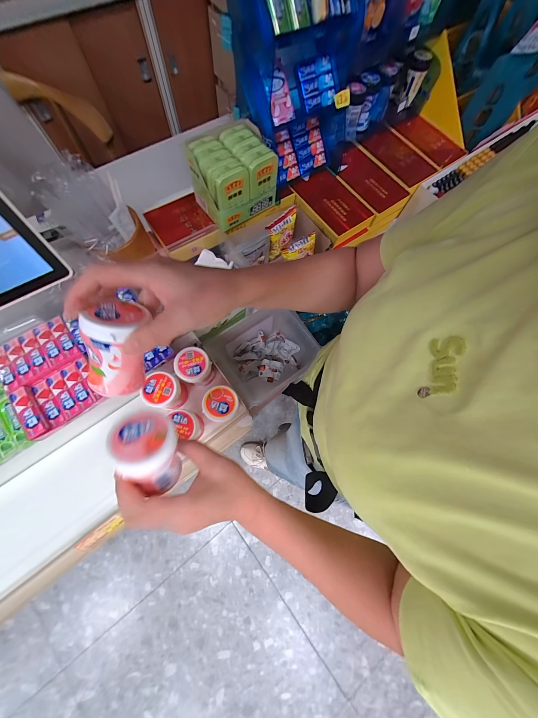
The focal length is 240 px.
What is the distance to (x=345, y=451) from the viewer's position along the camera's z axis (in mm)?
220

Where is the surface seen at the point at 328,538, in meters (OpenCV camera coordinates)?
(0.069, 0.207, 0.282)

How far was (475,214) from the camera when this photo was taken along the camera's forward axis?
184mm

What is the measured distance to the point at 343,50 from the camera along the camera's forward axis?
44.3 centimetres

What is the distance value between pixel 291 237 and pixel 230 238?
0.14m

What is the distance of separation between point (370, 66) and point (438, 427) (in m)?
0.77

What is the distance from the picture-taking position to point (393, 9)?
1.582 feet

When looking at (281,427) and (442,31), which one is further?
(281,427)

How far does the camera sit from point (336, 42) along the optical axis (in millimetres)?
416

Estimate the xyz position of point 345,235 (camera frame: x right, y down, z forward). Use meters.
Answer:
(0.158, -0.255, 0.502)

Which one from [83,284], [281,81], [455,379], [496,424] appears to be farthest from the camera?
[281,81]

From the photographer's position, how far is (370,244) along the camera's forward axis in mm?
326

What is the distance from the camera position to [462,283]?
17.3 centimetres

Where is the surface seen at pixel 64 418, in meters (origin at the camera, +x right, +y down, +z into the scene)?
(-0.293, 0.085, 0.348)

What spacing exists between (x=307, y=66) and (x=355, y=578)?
2.429 ft

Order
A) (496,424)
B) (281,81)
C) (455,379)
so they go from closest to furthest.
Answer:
(496,424) → (455,379) → (281,81)

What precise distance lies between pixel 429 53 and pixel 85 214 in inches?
33.13

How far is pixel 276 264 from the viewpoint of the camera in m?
0.28

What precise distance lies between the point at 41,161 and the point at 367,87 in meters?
0.64

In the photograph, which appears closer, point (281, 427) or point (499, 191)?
point (499, 191)

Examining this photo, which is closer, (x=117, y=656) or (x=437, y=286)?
(x=437, y=286)

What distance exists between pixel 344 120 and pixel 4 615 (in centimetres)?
101.7

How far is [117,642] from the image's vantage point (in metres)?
0.98
